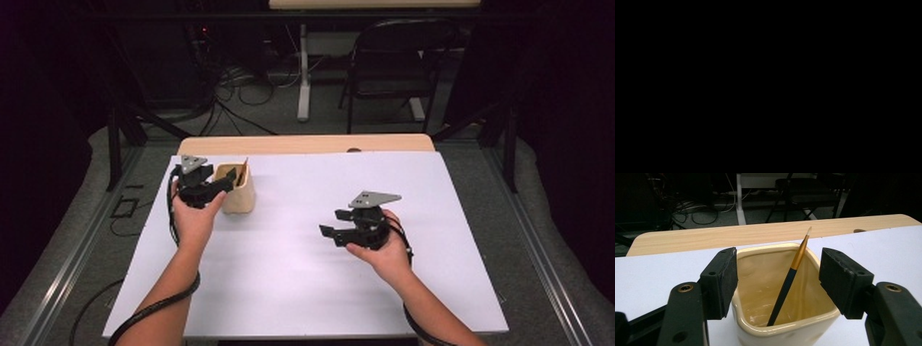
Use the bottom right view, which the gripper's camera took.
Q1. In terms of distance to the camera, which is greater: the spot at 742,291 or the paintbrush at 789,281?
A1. spot at 742,291

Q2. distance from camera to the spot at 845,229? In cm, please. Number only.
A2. 42.3

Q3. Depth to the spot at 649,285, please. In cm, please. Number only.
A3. 23.2

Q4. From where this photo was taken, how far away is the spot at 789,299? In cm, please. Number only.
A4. 20.1

